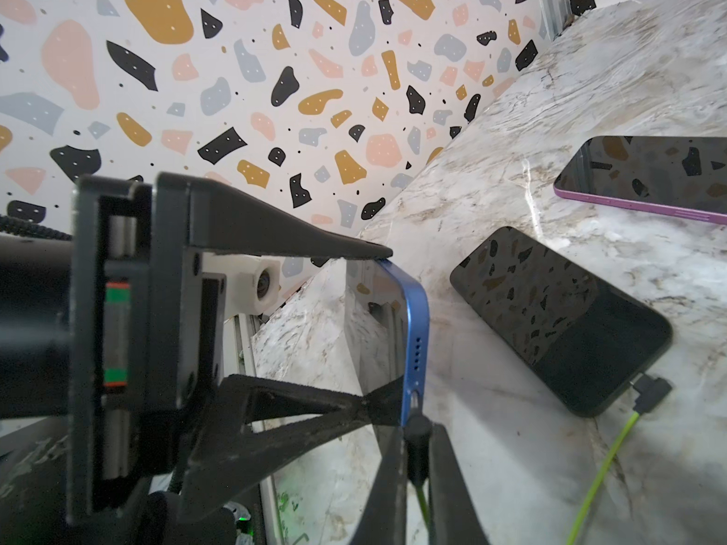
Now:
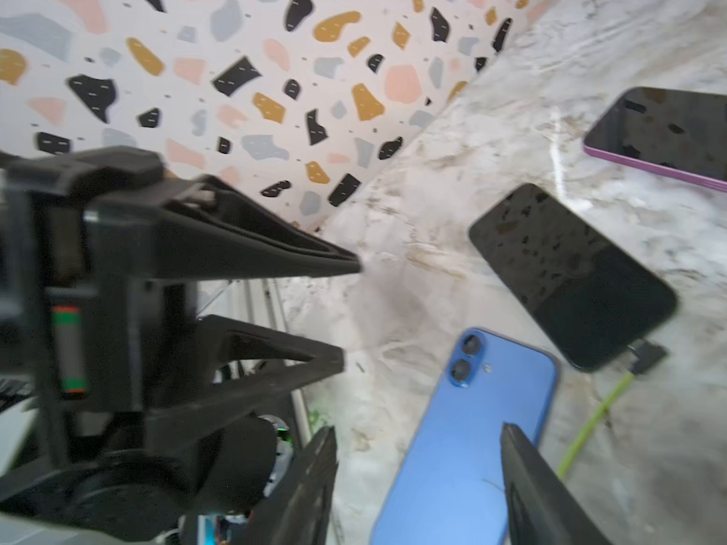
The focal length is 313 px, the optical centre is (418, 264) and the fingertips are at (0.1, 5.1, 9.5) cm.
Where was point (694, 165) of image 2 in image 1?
[662, 198]
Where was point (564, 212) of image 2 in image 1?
[544, 250]
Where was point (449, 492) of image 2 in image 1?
out of view
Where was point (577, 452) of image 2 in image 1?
[588, 515]
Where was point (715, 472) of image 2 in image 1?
out of view
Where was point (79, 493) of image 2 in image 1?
out of view
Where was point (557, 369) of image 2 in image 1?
[555, 417]
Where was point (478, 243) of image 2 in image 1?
[460, 288]
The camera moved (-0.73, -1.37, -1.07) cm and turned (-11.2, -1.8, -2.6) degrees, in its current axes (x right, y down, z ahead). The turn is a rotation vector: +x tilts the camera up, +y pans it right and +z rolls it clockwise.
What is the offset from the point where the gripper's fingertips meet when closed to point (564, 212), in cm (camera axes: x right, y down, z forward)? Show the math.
Match in image 1: (544, 250)
Lens distortion: small, but non-square pixels can throw off triangulation
Estimated depth: about 24.0 cm
Right of the camera: about 11.2 cm
Down from the camera: about -3.7 cm
Offset = (right, down, depth) - fingertips = (11.2, -3.7, 24.0) - (0.1, 5.1, 9.5) = (11.1, -8.8, 14.5) cm
If I closed now, would that point be between the fingertips? no
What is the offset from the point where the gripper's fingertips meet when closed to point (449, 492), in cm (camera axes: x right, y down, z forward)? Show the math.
Match in image 1: out of view, so can't triangulate
Estimated depth: about 18.7 cm
Right of the camera: about 1.8 cm
Down from the camera: about 12.7 cm
Offset = (right, down, depth) - fingertips = (1.8, 12.7, 18.7) - (0.1, 5.1, 9.5) = (1.7, 7.6, 9.2) cm
If I closed now, would that point be between the fingertips? no
